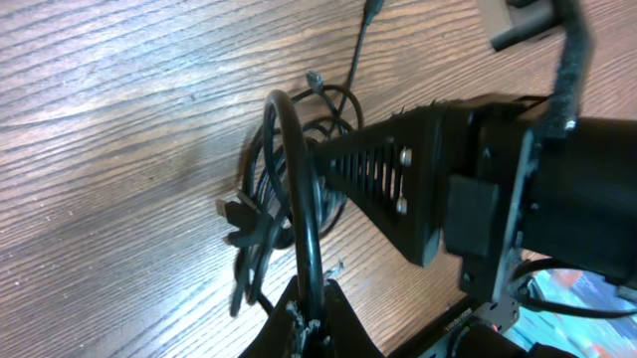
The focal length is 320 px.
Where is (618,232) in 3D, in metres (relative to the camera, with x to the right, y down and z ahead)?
(0.093, 0.016, 0.100)

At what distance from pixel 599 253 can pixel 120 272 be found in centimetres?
28.5

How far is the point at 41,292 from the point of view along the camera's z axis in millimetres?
225

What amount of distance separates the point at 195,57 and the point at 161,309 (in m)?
0.203

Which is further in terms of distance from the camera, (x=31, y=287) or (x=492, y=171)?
(x=31, y=287)

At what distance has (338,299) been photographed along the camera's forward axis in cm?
7.6

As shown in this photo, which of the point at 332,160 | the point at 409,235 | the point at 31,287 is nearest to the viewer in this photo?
the point at 409,235

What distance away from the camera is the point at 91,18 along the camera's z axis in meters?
0.212

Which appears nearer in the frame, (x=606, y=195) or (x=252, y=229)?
(x=606, y=195)

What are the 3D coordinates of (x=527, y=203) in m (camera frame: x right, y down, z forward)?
(0.072, 0.008, 0.111)

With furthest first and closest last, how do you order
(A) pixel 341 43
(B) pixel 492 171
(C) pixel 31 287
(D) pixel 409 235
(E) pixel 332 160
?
1. (A) pixel 341 43
2. (C) pixel 31 287
3. (E) pixel 332 160
4. (D) pixel 409 235
5. (B) pixel 492 171

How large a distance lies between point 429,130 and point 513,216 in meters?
0.037

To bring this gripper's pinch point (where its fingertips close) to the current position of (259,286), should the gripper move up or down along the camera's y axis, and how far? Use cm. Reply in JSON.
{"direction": "down", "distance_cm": 5.9}

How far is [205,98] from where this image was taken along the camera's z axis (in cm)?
25.1

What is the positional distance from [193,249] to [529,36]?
0.259 m

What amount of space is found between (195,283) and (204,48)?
19.1 cm

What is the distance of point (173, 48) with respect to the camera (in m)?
0.236

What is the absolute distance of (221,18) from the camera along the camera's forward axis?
0.808 feet

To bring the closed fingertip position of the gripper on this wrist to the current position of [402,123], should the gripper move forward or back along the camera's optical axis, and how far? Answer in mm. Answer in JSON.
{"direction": "forward", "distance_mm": 29}

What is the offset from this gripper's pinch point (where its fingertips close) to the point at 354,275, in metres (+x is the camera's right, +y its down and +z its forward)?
(0.038, 0.069, 0.249)

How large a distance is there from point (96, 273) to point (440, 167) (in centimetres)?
25.4

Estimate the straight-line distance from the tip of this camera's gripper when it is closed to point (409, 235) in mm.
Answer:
52

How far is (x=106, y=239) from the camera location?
0.237 m

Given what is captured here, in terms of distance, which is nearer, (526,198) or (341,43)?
(526,198)

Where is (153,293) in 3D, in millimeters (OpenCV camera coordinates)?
(-134, 92, 258)

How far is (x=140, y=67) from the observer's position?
0.750 feet

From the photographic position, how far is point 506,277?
106mm
